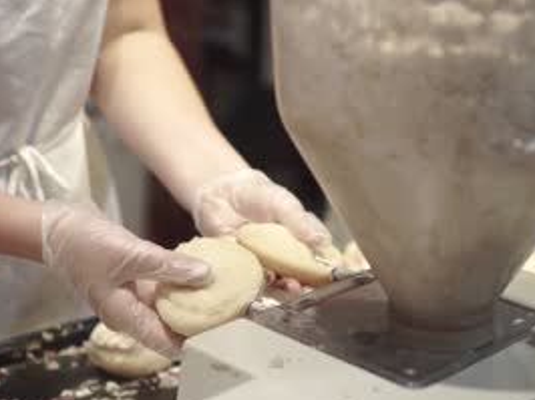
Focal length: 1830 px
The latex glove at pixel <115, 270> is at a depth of 161.1cm.
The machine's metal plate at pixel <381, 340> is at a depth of 138.2cm.
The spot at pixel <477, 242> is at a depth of 132.1cm.
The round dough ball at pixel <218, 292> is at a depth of 148.7cm.
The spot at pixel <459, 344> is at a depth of 137.8cm.
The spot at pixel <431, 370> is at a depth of 133.8cm.
